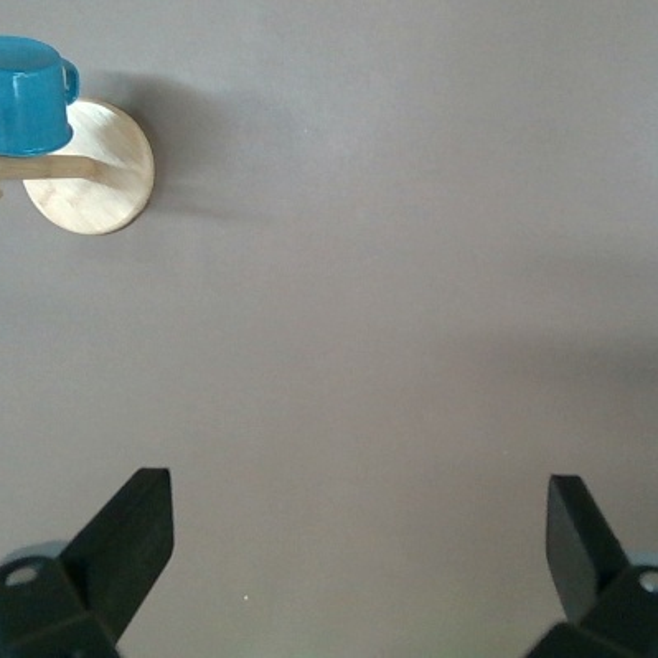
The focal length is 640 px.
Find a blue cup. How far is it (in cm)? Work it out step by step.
Position in the image: (23, 84)
Endpoints: (22, 38), (22, 155)
Apparent size = 155 - 38 = 117 px
Actual size: about 8.9 cm
Distance from the camera = focal length * actual size / apparent size = 640 * 8.9 / 117 = 48.7 cm
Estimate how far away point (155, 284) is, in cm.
64.4
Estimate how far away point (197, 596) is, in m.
0.698
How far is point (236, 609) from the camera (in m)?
0.698
